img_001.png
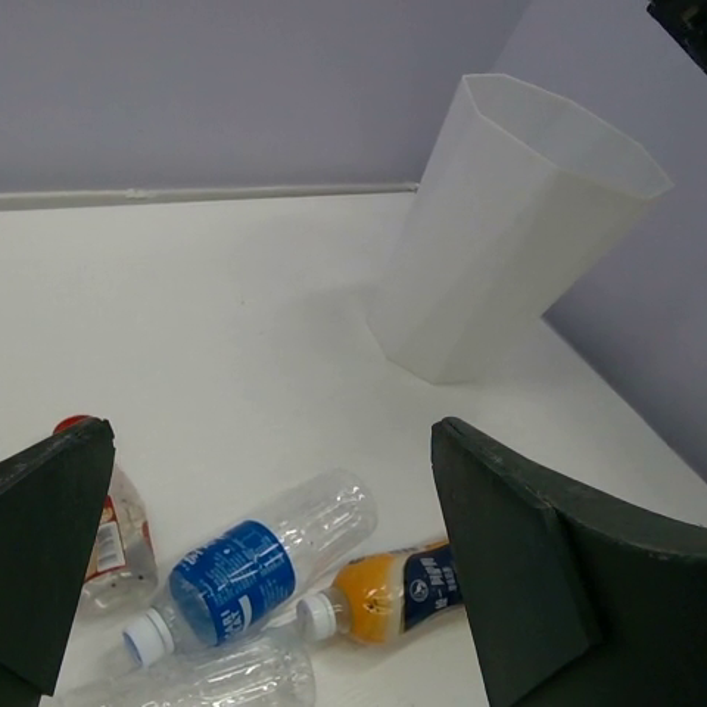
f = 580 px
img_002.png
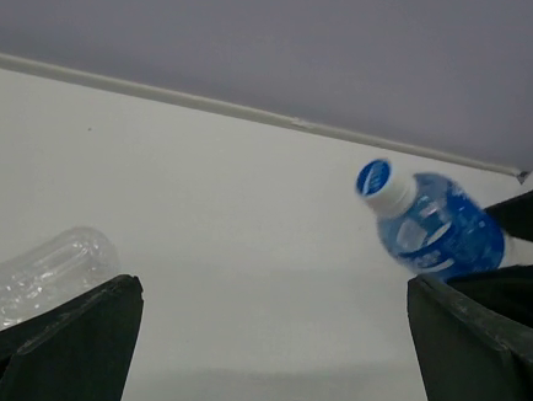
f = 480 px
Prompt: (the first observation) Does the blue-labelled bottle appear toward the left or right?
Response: Left

